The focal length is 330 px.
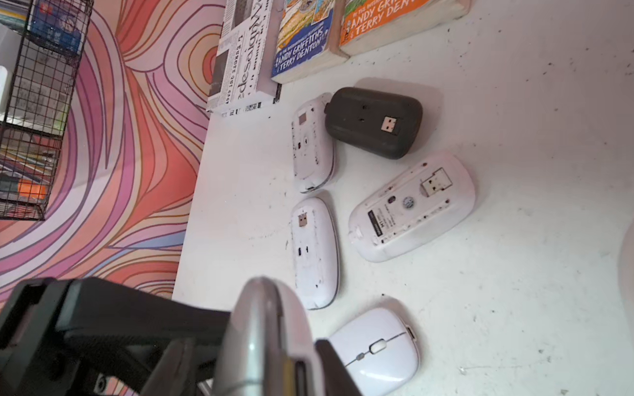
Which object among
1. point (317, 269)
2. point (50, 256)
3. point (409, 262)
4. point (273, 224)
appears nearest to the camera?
point (409, 262)

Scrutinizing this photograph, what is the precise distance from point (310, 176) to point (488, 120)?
0.569ft

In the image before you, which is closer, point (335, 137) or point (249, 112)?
point (335, 137)

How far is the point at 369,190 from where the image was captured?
1.156 feet

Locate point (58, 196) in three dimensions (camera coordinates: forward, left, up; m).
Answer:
(0.540, 0.484, 0.001)

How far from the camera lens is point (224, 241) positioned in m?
0.54

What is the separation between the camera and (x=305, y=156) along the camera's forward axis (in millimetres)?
394

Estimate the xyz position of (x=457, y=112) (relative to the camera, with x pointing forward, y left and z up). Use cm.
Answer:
(30.1, -11.5, 6.9)

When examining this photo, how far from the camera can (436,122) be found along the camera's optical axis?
313 millimetres

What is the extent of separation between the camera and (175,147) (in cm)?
68.4

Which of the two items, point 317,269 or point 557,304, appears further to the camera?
point 317,269

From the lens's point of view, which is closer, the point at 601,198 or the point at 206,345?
the point at 206,345

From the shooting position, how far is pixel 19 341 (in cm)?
10.1

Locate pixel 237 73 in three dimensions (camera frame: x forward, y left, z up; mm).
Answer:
(521, 134, 194)

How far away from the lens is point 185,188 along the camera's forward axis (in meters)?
0.71

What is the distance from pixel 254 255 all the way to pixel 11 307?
370 millimetres

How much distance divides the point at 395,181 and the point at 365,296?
109 mm

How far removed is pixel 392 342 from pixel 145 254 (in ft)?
1.88

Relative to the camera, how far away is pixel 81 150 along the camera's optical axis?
21.91 inches

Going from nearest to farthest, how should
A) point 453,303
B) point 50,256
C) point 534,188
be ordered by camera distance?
point 534,188
point 453,303
point 50,256

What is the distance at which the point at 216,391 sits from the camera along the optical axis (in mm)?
72

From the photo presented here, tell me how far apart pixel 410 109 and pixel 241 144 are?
1.082ft

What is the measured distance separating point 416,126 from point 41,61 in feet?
1.59
